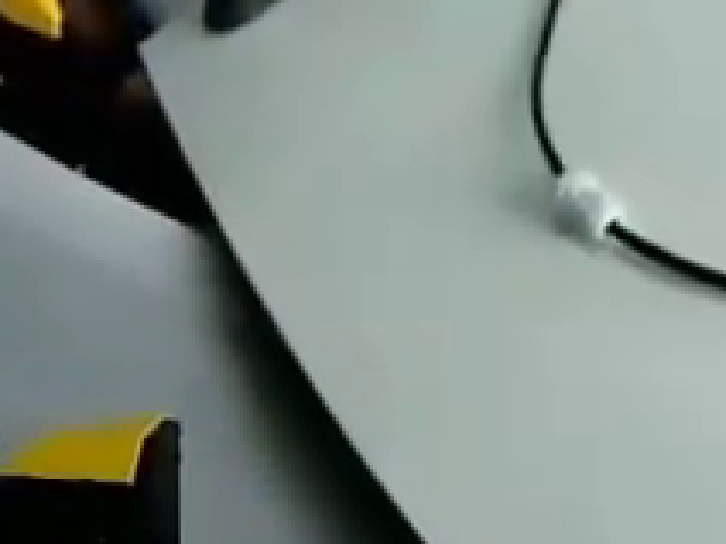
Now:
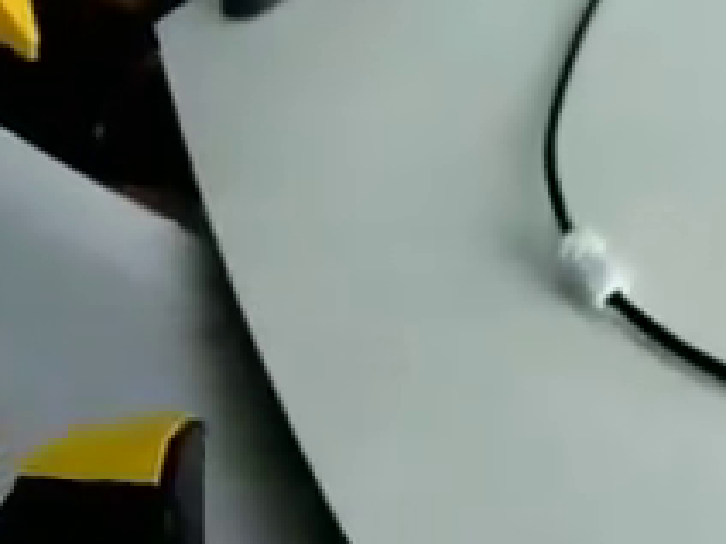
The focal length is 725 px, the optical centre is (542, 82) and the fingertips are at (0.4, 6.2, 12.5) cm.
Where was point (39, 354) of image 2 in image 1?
[62, 348]
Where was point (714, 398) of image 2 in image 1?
[714, 306]
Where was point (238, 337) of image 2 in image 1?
[257, 320]
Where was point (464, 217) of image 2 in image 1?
[460, 175]
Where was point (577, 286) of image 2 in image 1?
[576, 222]
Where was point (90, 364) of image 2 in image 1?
[113, 356]
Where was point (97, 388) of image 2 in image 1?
[121, 377]
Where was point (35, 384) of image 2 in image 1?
[61, 376]
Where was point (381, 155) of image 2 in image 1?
[377, 132]
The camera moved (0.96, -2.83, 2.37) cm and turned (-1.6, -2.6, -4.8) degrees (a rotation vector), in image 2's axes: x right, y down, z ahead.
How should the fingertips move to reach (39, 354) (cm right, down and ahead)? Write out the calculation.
Match in image 1: (62, 348)
Lens distortion: too large to triangulate
Depth ≈ 24.3 cm
Right of the camera ≈ -21.8 cm
Down from the camera ≈ 11.8 cm
From the fingertips = (right, down, depth) − fingertips = (-21.8, 11.8, 24.3) − (0.4, 6.2, 12.5) = (-22.2, 5.6, 11.8) cm
If I closed now, would that point be between the fingertips? no
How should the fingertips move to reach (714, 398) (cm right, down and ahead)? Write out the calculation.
Match in image 1: (714, 306)
Lens distortion: too large to triangulate
Depth ≈ 23.1 cm
Right of the camera ≈ 6.0 cm
Down from the camera ≈ 11.0 cm
From the fingertips = (right, down, depth) − fingertips = (6.0, 11.0, 23.1) − (0.4, 6.2, 12.5) = (5.6, 4.8, 10.6) cm
If I closed now, would that point be between the fingertips? no
